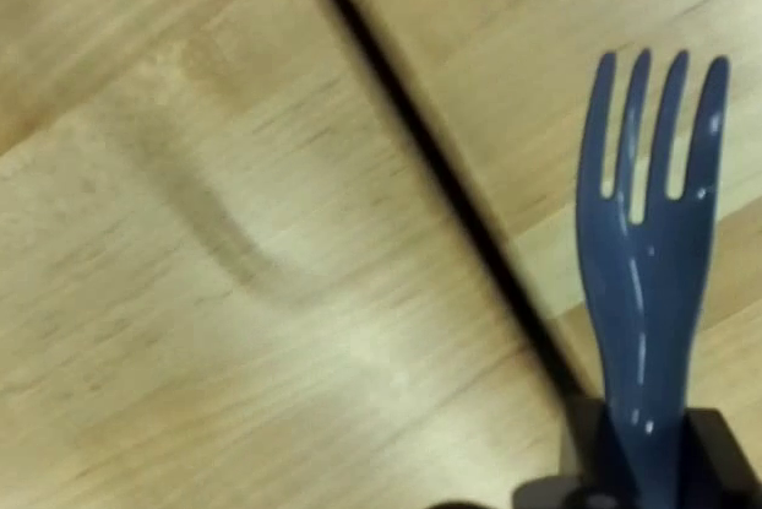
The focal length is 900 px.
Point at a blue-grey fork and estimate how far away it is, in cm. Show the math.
Position in the image: (642, 256)
Edges: (586, 298), (699, 309)
Size in pixels = √((699 − 586)² + (309 − 298)²) = 114 px
Physical size ≈ 2.1 cm
Depth = focal length × physical size ÷ size in pixels = 900 × 2.1 ÷ 114 = 16.6 cm
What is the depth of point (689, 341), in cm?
16.6
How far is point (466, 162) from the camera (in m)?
0.255
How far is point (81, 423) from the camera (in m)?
0.275
